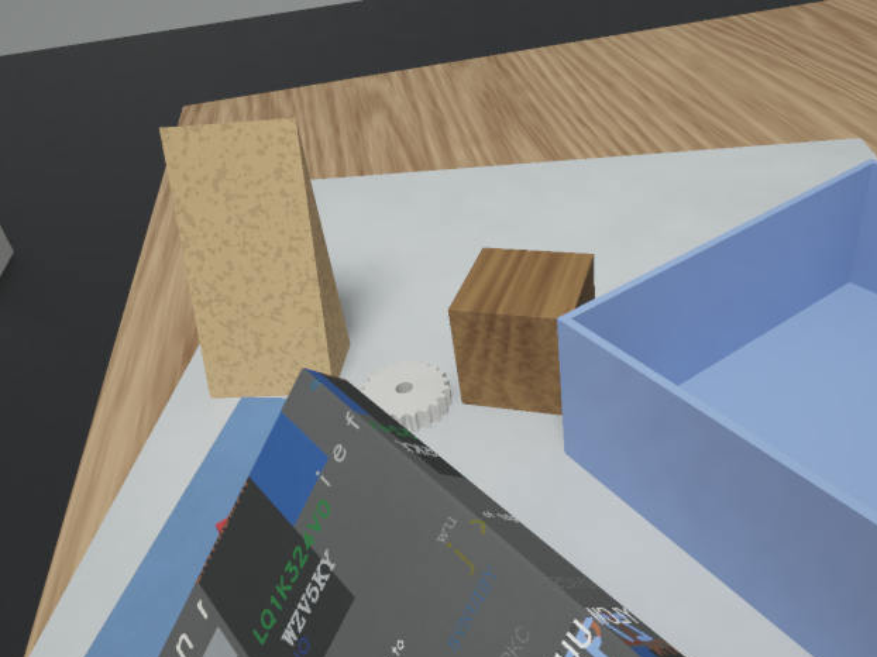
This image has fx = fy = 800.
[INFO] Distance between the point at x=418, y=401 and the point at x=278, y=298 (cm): 7
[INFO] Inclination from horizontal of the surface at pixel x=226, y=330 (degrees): 72
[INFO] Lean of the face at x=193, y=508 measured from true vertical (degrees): 90
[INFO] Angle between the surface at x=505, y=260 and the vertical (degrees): 90
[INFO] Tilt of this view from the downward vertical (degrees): 56
